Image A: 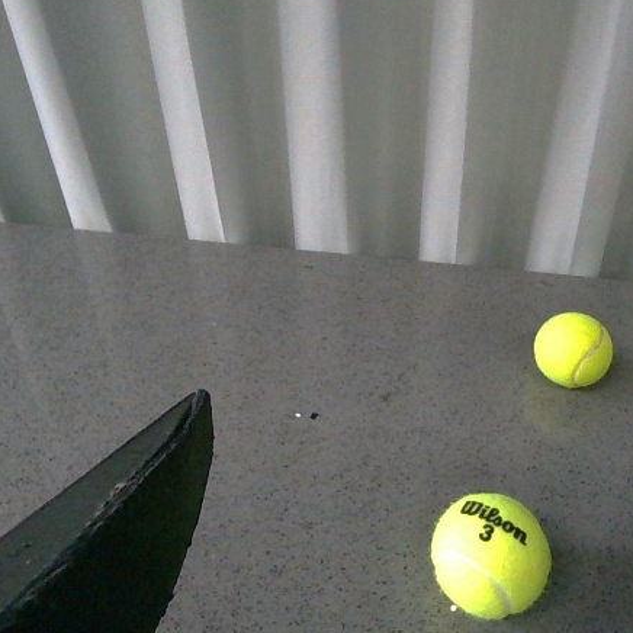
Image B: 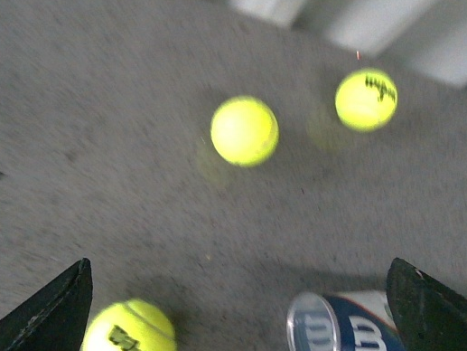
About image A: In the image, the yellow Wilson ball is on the right.
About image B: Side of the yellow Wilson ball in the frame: left.
